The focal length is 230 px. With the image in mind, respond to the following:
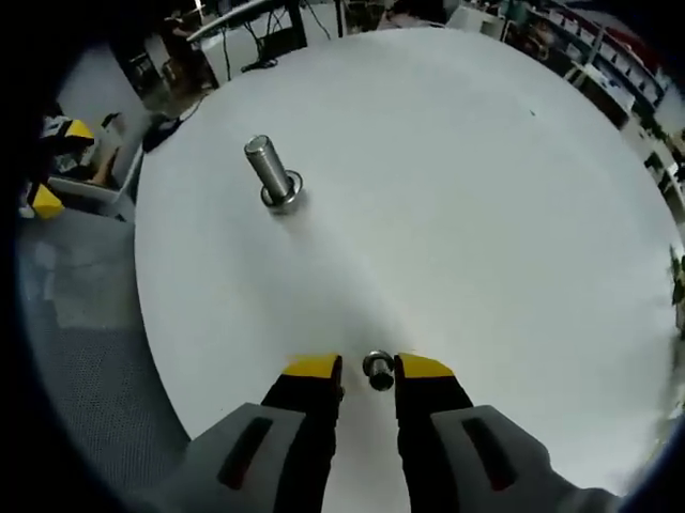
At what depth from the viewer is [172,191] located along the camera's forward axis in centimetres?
20.7

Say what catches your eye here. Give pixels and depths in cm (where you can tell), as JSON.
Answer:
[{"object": "steel threaded stud", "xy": [269, 170], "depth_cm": 13.8}, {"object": "grey mesh chair", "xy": [75, 322]}, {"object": "white table", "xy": [482, 215], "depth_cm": 16.4}, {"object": "small metal washer", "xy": [376, 371]}]

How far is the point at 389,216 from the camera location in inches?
6.62

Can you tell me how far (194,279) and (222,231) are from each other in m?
0.05

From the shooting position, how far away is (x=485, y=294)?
0.465 ft

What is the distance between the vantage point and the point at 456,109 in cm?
21.7

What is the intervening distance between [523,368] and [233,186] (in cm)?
29.9

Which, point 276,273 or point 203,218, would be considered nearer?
point 276,273

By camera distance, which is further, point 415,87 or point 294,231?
point 415,87

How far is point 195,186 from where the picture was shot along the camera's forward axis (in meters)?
0.20

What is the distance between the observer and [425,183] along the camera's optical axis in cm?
17.7

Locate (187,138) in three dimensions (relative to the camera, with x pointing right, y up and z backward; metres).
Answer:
(-0.279, 0.192, -0.251)

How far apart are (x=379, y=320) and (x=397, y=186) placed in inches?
4.18

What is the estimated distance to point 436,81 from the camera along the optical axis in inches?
9.70

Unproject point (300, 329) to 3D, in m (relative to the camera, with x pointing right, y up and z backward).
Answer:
(-0.040, -0.050, -0.143)

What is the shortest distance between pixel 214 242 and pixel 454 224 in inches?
7.97

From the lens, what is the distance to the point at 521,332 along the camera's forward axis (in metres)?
0.13

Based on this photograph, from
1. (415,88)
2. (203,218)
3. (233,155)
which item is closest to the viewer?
(203,218)
